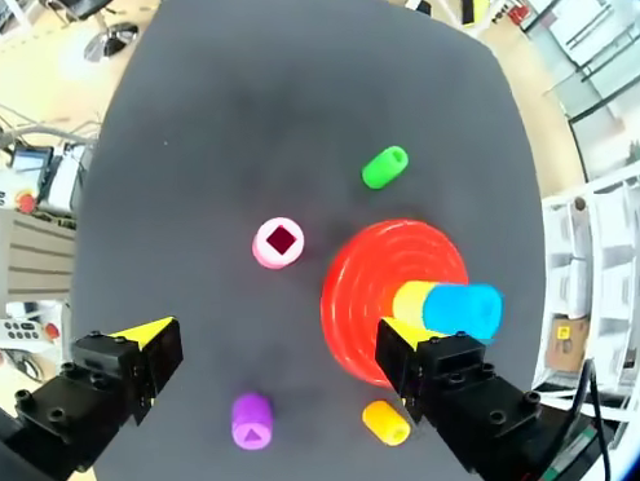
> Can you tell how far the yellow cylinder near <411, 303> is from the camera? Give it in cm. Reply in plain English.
Judging by eye, the yellow cylinder near <411, 303> is 22.0cm from the camera.
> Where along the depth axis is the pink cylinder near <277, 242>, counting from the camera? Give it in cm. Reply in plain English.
The pink cylinder near <277, 242> lies at roughly 19.7cm from the camera.
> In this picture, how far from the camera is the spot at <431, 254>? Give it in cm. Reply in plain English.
The spot at <431, 254> lies at roughly 26.1cm from the camera.
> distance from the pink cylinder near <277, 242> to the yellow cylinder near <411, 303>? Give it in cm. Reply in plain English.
In the real scene, the pink cylinder near <277, 242> and the yellow cylinder near <411, 303> are separated by 12.4cm, point to point.
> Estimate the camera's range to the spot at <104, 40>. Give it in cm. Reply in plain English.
The spot at <104, 40> sits 85.3cm from the camera.
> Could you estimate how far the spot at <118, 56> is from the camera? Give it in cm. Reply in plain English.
Looking through the camera, the spot at <118, 56> is about 90.9cm away.
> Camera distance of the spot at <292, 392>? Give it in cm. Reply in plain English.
The depth of the spot at <292, 392> is 23.3cm.
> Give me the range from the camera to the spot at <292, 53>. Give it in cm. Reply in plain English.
From where the picture was taken, the spot at <292, 53> is about 28.2cm away.
